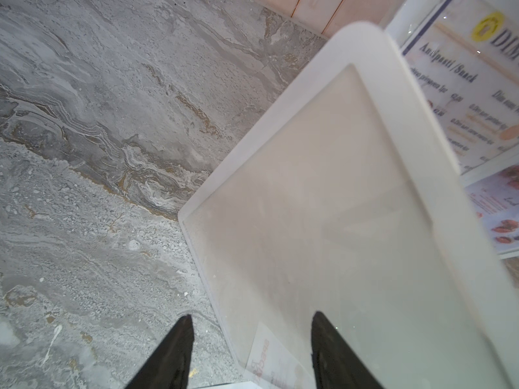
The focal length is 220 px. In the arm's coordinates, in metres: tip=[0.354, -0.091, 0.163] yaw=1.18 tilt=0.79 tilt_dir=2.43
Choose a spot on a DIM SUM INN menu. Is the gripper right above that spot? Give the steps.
DIM SUM INN menu: at (491, 77)
Spot straight below the gripper: (211, 290)
Gap right in the image ≈ 0.149 m
Gap up in the image ≈ 0.131 m
Image right, in the arm's axes = (cos(yaw), sin(yaw)) = (cos(1.18), sin(1.18)) = (0.381, 0.925)
Image up, in the arm's axes = (-sin(yaw), cos(yaw)) = (-0.925, 0.381)
Move = gap right × image right + gap up × image up = 0.149 × (0.381, 0.925) + 0.131 × (-0.925, 0.381) = (-0.064, 0.188) m
Goal = tip + move = (0.354, -0.091) + (-0.064, 0.188) = (0.290, 0.097) m
Length of the move = √((-0.064)² + 0.188²) = 0.199 m
Lined up (within 0.02 m)? 0.199 ≥ 0.02, so no
